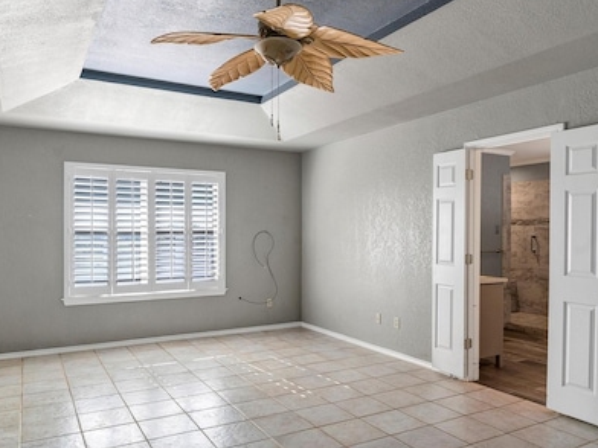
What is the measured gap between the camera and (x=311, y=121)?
558 centimetres

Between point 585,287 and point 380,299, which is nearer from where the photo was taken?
point 585,287

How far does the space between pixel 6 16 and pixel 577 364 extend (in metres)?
4.20

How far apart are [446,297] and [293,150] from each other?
3.16 meters

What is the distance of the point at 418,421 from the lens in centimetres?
359

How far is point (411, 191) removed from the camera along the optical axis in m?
5.21

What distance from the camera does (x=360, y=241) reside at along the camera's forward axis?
5968mm

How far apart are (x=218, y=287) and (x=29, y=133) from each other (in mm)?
2773

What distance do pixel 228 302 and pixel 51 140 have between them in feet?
9.23

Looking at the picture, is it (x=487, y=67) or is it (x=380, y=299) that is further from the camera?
(x=380, y=299)

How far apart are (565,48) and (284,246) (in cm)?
447

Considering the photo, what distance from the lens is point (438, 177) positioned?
4.83 metres

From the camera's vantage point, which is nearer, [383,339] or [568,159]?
[568,159]

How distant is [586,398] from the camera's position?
3507 millimetres

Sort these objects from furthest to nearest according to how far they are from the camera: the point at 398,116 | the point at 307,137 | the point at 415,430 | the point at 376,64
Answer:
the point at 307,137 > the point at 398,116 > the point at 376,64 > the point at 415,430

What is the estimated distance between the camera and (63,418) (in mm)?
3639

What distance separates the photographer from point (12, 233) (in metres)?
5.42

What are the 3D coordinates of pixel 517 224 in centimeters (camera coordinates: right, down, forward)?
(359, 2, 845)

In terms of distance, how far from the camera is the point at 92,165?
5783mm

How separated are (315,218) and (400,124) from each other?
200 centimetres

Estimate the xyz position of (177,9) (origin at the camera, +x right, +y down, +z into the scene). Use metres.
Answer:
(-0.83, -1.46, 3.54)

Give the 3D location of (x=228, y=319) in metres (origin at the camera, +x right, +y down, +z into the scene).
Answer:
(-0.92, 1.24, 6.64)

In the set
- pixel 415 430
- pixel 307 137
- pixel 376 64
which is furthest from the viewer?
pixel 307 137
